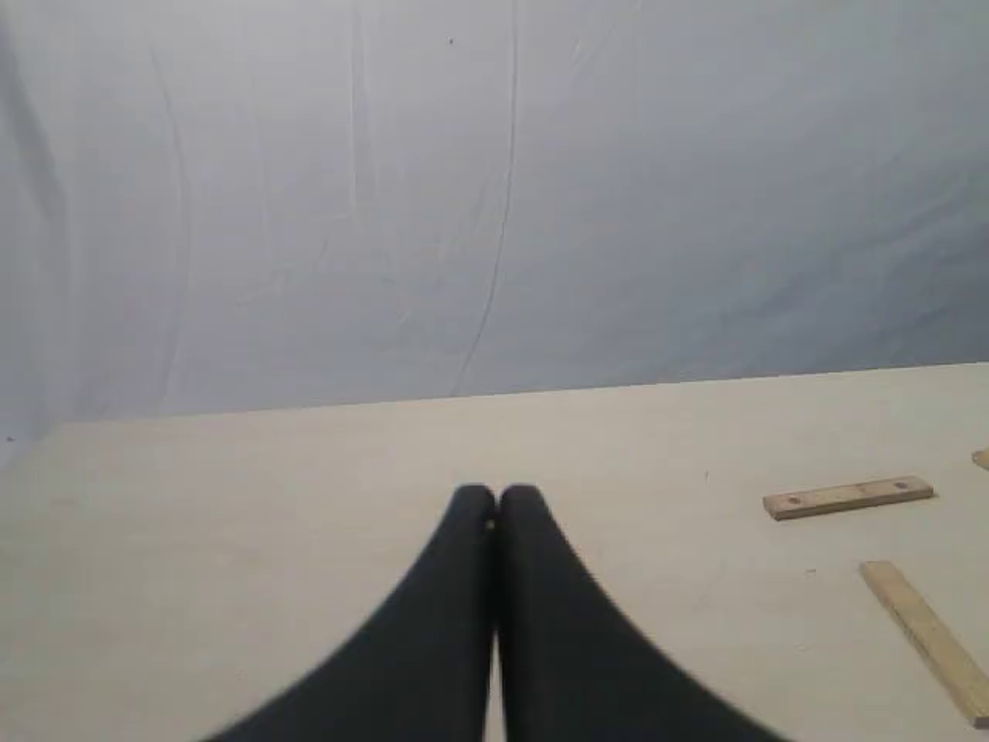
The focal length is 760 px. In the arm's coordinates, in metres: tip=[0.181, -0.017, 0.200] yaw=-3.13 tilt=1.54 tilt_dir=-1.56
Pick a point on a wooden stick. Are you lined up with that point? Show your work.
Wooden stick: at (966, 684)
Where the gripper would land if lowered straight down: below the picture
Error right in the picture ≈ 0.207 m
Error up in the picture ≈ 0.173 m
Picture right, in the arm's axes = (cos(yaw), sin(yaw)) = (cos(-3.13), sin(-3.13)) = (-1.000, -0.012)
Picture up, in the arm's axes = (-sin(yaw), cos(yaw)) = (0.012, -1.000)
Move = error right × picture right + error up × picture up = 0.207 × (-1.000, -0.012) + 0.173 × (0.012, -1.000) = (-0.205, -0.175) m
Goal = tip + move = (0.181, -0.017) + (-0.205, -0.175) = (-0.024, -0.192) m
Length of the move = √((-0.205)² + (-0.175)²) = 0.270 m
Lined up (within 0.02 m)? 0.270 ≥ 0.02, so no
